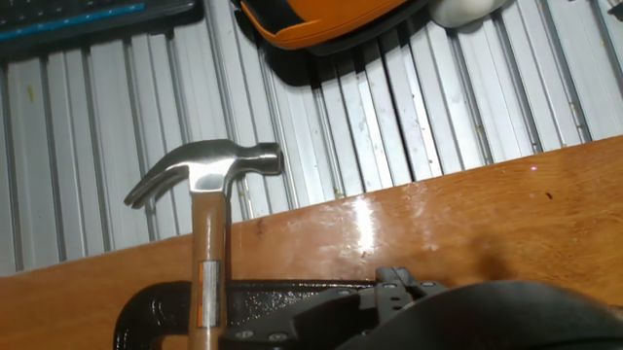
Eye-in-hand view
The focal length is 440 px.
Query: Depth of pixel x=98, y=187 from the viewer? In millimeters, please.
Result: 431
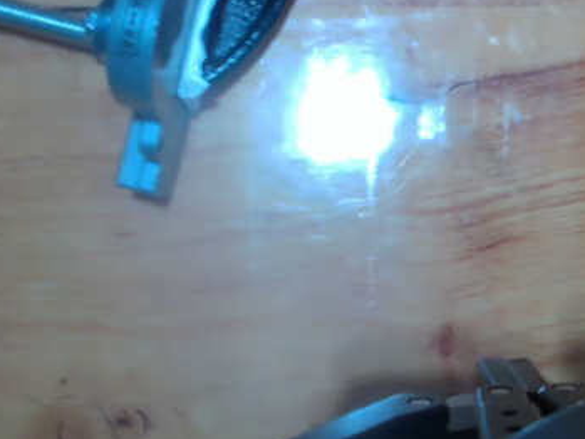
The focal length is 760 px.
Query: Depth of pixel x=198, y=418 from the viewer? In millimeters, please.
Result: 432
